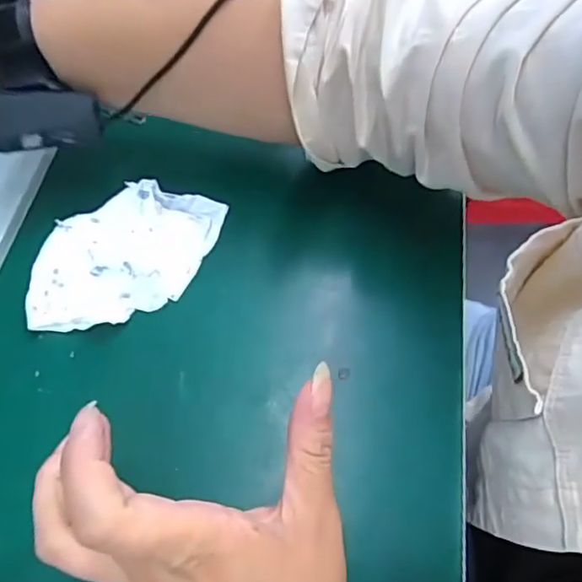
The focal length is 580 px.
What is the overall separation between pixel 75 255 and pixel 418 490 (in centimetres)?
24.3

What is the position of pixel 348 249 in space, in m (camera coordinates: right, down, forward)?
(0.038, -0.027, 0.377)

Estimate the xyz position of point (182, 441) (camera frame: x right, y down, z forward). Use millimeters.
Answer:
(-60, 83, 318)

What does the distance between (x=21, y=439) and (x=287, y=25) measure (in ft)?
0.878

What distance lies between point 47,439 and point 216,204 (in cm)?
17.9

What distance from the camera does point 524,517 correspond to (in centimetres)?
26.0

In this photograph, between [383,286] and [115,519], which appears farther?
[383,286]

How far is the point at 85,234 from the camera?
370 millimetres

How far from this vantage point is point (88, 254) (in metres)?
0.361

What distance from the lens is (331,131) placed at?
33.5 centimetres

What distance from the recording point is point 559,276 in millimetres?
283

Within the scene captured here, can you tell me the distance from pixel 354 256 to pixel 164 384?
0.144 metres

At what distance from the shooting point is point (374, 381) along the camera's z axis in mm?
335

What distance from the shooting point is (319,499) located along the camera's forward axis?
21.9 centimetres

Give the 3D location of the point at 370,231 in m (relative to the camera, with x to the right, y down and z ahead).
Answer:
(0.052, -0.039, 0.380)

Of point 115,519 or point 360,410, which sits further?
point 360,410

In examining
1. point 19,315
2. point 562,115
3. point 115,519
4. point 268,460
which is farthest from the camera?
point 19,315

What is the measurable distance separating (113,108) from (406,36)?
18.1cm

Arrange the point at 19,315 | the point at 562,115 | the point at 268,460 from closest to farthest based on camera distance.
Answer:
1. the point at 562,115
2. the point at 268,460
3. the point at 19,315

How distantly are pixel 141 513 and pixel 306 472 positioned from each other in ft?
0.206

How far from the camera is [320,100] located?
0.323m

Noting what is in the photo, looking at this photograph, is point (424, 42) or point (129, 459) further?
point (129, 459)

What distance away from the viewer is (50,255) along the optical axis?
1.167 ft
